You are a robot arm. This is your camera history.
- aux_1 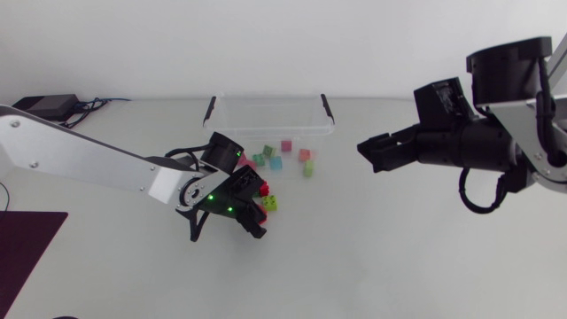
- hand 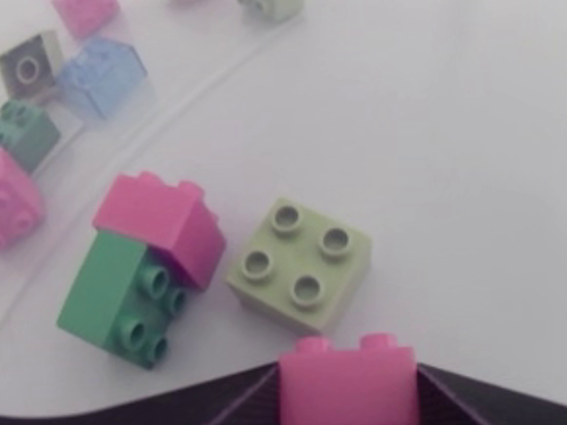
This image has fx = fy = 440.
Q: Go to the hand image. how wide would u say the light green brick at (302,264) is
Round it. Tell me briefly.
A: Looks like 3 centimetres.
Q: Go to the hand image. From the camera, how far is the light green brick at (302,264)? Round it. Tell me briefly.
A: Around 12 centimetres.
